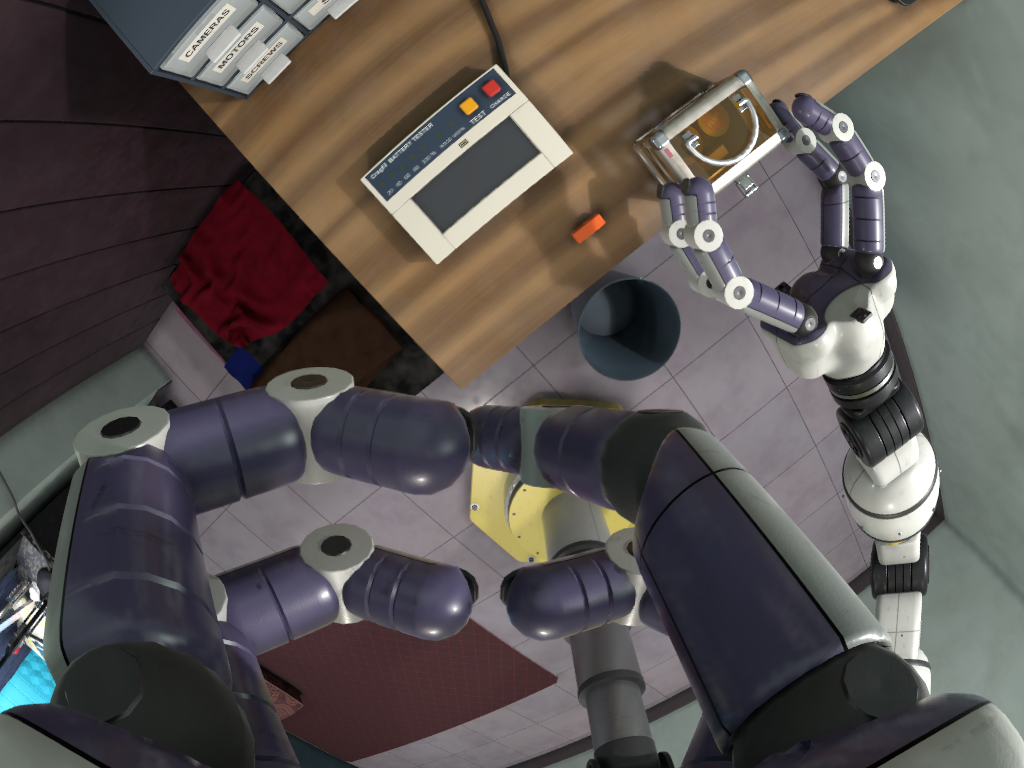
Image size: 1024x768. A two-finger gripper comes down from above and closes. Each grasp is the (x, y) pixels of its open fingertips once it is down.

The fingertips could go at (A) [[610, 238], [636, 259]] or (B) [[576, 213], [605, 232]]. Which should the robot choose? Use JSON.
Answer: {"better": "B", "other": "misses"}

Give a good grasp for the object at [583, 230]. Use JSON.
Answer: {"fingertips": [[576, 213], [597, 240]]}

